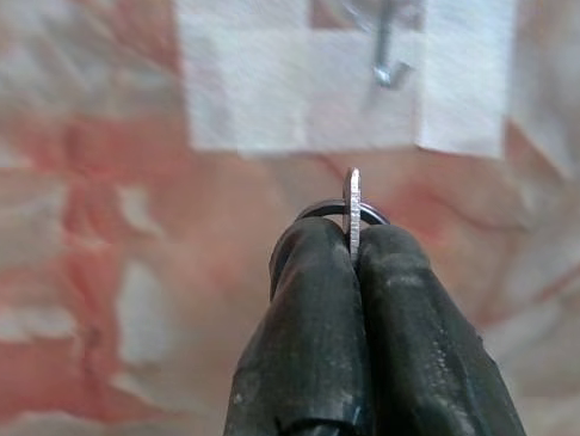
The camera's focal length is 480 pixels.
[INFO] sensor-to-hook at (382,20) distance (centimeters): 14
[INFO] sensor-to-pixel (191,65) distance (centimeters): 13
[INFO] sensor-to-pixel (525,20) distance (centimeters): 15
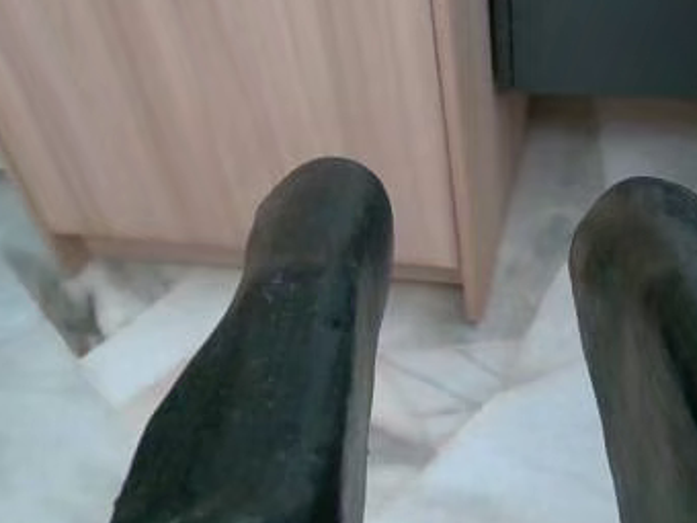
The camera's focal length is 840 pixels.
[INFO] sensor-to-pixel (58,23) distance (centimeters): 85
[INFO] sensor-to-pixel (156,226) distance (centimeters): 103
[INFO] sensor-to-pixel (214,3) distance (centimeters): 78
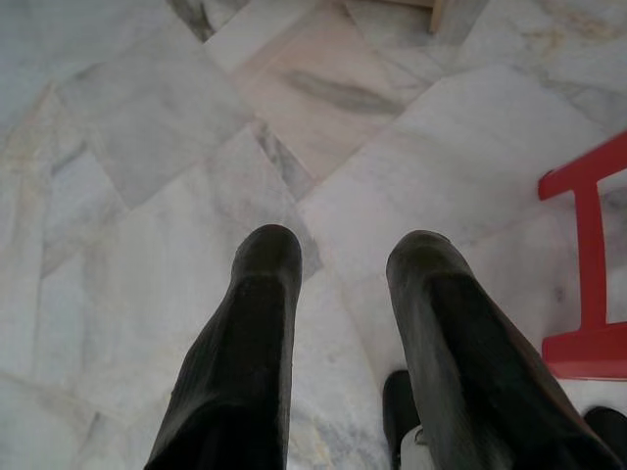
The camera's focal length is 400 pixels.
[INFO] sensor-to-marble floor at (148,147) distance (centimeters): 82
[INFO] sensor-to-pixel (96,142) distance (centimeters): 84
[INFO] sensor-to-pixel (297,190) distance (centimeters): 75
